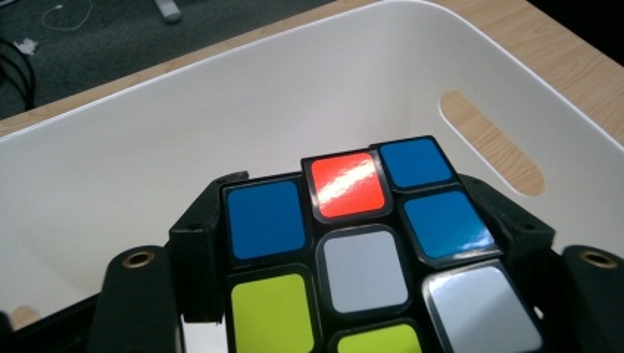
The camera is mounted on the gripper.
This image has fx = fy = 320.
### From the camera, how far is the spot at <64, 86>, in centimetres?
118.3cm

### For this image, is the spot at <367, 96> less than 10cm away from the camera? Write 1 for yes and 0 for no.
0

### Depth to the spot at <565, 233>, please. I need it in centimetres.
17.6cm

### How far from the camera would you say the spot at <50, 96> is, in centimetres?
115.7cm

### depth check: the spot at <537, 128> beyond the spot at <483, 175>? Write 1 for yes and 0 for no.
0

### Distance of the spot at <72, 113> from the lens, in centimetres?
13.4cm

